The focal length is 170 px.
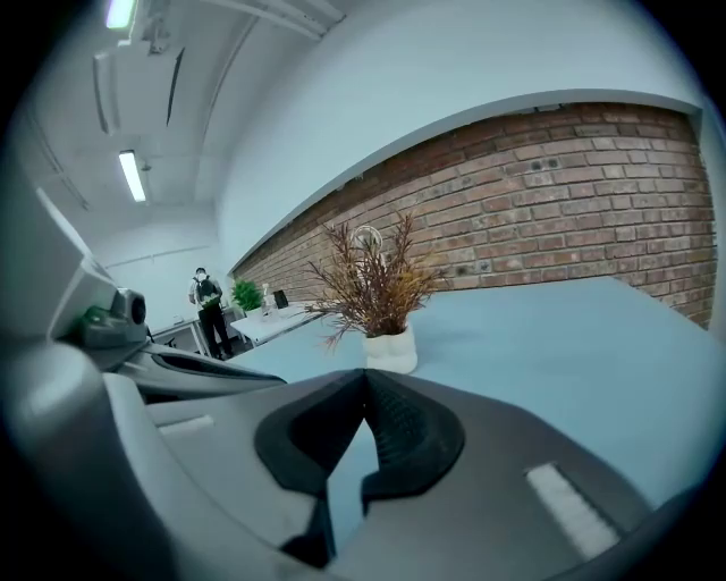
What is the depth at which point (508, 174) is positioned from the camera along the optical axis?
0.457 meters

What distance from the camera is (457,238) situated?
0.643 meters

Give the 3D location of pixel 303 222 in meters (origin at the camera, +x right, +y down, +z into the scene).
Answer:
(-0.469, -0.483, 1.209)

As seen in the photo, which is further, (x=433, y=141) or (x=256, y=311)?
(x=256, y=311)

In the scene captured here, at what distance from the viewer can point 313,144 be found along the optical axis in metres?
0.803

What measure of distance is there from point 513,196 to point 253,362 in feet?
3.431

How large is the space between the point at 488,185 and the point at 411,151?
0.370 meters

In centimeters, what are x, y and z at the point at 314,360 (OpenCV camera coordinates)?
(-12.7, 18.4, 40.1)

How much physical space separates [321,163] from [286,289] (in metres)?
1.201

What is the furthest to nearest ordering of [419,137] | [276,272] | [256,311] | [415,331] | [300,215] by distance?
[276,272]
[300,215]
[256,311]
[419,137]
[415,331]

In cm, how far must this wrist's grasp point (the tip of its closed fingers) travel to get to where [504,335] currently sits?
35.4

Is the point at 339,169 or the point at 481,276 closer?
the point at 481,276

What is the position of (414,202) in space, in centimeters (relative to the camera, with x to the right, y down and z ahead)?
(22.1, -38.0, 71.1)

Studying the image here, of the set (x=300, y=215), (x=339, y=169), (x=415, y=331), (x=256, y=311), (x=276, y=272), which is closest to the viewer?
(x=415, y=331)

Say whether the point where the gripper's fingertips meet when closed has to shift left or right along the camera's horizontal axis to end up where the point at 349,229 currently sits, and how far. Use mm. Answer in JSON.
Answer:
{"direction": "left", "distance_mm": 84}

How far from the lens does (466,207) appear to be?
58.9 centimetres

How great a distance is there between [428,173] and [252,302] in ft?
3.765

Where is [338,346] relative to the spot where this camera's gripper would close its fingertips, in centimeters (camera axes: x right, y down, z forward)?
(-6.6, 11.0, 34.2)

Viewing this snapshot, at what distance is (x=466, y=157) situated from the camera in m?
0.527

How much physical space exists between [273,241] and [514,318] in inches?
72.41

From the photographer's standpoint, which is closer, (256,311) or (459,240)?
(459,240)

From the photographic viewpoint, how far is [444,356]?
0.976 ft

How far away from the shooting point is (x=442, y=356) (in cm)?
29.8

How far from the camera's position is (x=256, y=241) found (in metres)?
1.532

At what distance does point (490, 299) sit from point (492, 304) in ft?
0.179

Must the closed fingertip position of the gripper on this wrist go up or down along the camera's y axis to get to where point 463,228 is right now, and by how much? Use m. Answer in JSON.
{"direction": "up", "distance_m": 0.289}

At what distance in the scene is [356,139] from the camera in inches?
25.50
